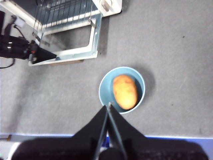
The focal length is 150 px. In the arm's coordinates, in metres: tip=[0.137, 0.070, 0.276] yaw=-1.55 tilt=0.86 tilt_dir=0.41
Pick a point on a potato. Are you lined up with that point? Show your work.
Potato: at (125, 92)
Where the gripper would land if it went straight down: (152, 131)
Gap right in the picture: about -0.044 m
Gap up in the picture: about 0.085 m
Picture right, in the arm's axes = (cos(yaw), sin(yaw)) = (cos(-1.55), sin(-1.55)) = (0.021, -1.000)
Picture up, in the arm's axes = (-sin(yaw), cos(yaw)) = (1.000, 0.021)
Move = gap right * picture right + gap up * picture up = -0.044 * (0.021, -1.000) + 0.085 * (1.000, 0.021) = (0.084, 0.046) m
Target = tip + move = (0.137, 0.070) + (0.084, 0.046) = (0.221, 0.116) m
Distance to move = sqrt(0.084^2 + 0.046^2) = 0.096 m
Lined up (within 0.02 m)? 0.096 >= 0.02, so no
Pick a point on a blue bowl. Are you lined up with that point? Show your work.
Blue bowl: at (105, 89)
Where the gripper would land if it went straight down: (152, 131)
Gap right in the picture: about -0.107 m
Gap up in the picture: about 0.107 m
Picture right, in the arm's axes = (cos(yaw), sin(yaw)) = (cos(-1.55), sin(-1.55)) = (0.021, -1.000)
Picture up, in the arm's axes = (-sin(yaw), cos(yaw)) = (1.000, 0.021)
Move = gap right * picture right + gap up * picture up = -0.107 * (0.021, -1.000) + 0.107 * (1.000, 0.021) = (0.105, 0.109) m
Target = tip + move = (0.137, 0.070) + (0.105, 0.109) = (0.242, 0.179) m
Distance to move = sqrt(0.105^2 + 0.109^2) = 0.151 m
Lined up (within 0.02 m)? 0.151 >= 0.02, so no
